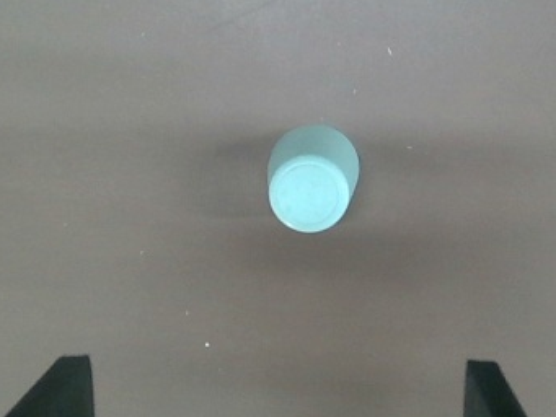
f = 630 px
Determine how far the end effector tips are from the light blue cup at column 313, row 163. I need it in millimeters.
277

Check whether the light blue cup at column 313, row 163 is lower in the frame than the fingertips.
no

